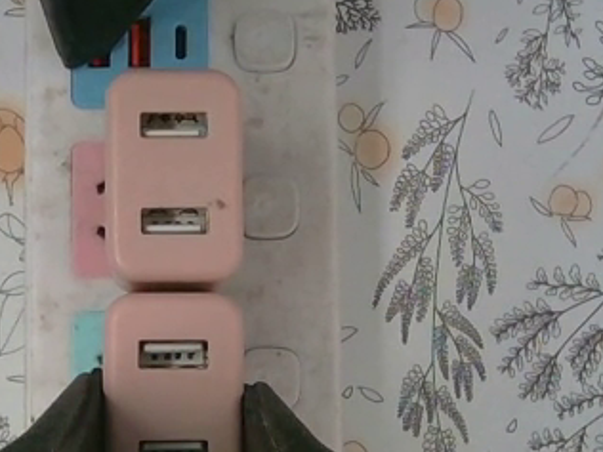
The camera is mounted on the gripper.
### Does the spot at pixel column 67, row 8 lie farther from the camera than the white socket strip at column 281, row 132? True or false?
false

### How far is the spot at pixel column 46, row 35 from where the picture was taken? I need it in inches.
7.3 in

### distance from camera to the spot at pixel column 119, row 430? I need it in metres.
0.129 m

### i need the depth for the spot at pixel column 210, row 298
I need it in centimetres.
13.5 cm

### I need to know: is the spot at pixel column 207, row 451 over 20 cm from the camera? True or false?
false

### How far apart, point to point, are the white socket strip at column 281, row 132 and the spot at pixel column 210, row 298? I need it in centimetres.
6.9 cm

